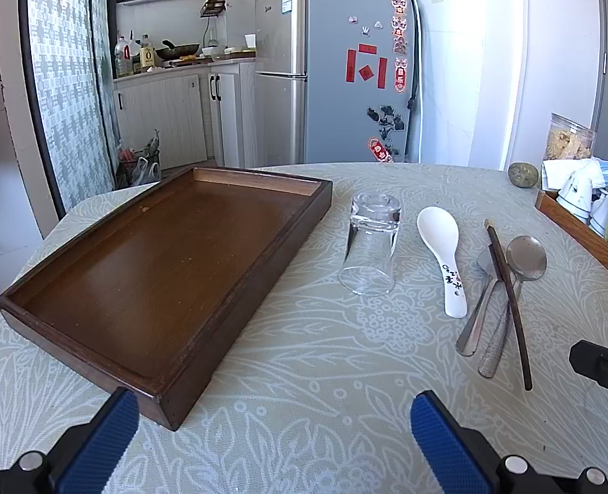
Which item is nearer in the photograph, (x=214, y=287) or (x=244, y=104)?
(x=214, y=287)

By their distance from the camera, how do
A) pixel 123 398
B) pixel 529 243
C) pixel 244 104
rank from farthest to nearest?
pixel 244 104 → pixel 529 243 → pixel 123 398

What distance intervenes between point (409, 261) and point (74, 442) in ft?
0.868

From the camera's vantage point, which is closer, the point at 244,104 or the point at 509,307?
the point at 509,307

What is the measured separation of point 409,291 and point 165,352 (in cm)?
17.5

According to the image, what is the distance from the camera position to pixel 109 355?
6.51 inches

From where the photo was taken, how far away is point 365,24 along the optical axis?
0.799 metres

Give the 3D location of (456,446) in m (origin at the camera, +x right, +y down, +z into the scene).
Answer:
(0.043, 0.052, 0.073)

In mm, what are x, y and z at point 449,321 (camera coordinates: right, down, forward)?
(103, 49, 216)

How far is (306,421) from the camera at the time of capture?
15.0 cm

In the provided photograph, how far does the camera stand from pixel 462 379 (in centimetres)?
17.3

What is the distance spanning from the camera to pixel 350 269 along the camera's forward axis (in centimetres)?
23.9

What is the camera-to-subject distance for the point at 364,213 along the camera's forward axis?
214 millimetres

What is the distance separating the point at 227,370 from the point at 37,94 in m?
0.912

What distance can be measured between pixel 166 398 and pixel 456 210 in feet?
1.207

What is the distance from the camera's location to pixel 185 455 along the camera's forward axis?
0.420 ft

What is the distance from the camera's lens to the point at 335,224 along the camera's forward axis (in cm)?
32.6

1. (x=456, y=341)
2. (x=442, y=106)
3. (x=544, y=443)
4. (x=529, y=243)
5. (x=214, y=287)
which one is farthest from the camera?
(x=442, y=106)

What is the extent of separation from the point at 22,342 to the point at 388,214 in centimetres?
27.2

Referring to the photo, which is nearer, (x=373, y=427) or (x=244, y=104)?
(x=373, y=427)

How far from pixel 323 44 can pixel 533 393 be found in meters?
0.906

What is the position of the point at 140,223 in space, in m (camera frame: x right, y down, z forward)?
(-0.157, -0.026, 0.298)

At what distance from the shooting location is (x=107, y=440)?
2.80 inches
